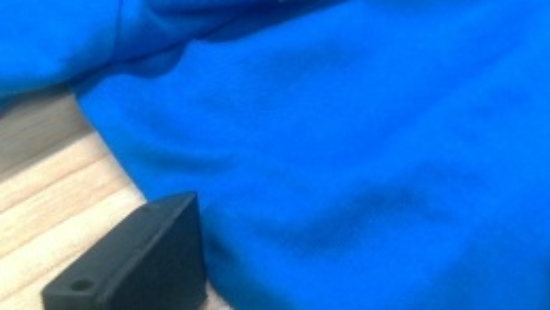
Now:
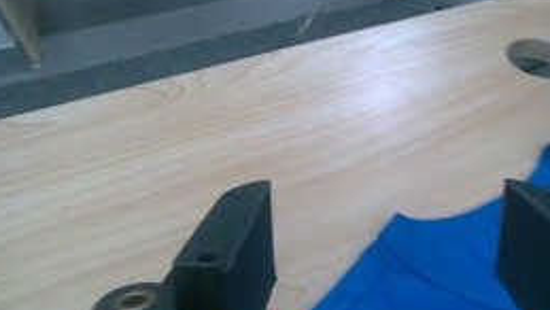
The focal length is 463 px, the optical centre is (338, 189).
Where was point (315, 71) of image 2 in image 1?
out of view
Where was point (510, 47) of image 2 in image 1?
out of view
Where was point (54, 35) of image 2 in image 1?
out of view
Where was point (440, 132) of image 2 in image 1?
out of view
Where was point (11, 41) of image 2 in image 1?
out of view
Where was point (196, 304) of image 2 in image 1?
on the gripper
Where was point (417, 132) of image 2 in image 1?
out of view
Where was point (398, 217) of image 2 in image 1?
out of view
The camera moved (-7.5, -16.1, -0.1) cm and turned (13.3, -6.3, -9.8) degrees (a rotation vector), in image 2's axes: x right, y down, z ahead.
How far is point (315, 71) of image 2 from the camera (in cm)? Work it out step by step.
Match in image 1: out of view, so can't triangulate
Estimated depth ≈ 32.4 cm
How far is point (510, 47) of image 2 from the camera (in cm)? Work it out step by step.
Match in image 1: out of view, so can't triangulate
Estimated depth ≈ 35.4 cm
